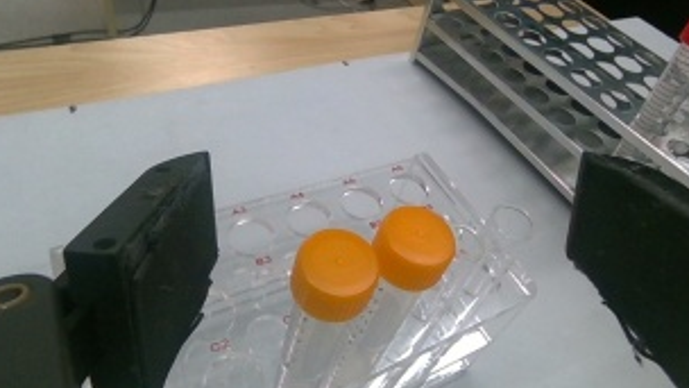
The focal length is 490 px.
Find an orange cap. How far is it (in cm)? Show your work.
Location: (334, 282)
Endpoints: (334, 230), (334, 321)
Apparent size = 321 − 230 = 91 px
True size ≈ 2.2 cm
Depth = focal length × true size / apparent size = 490 × 2.2 / 91 = 11.8 cm
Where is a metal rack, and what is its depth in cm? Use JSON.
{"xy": [547, 69], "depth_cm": 30.6}
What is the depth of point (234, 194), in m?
0.28
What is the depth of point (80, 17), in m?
1.60
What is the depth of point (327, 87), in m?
0.37
